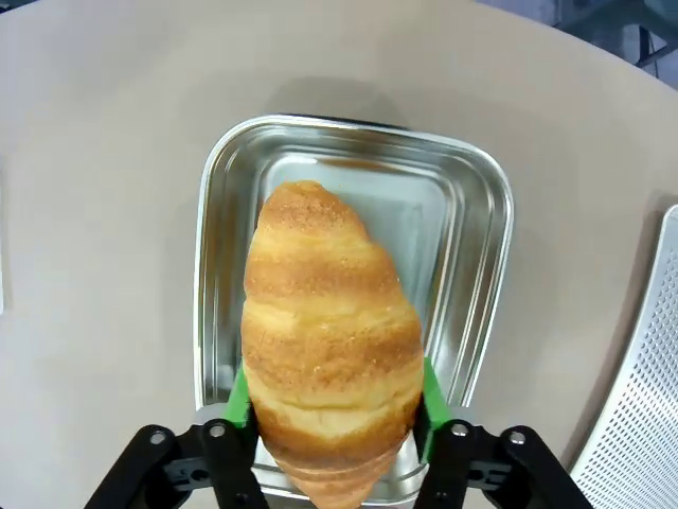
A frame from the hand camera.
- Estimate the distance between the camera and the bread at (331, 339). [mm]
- 99mm from the camera.
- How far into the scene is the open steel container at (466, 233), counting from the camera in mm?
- About 186mm.
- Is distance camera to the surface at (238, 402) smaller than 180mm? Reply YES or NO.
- YES
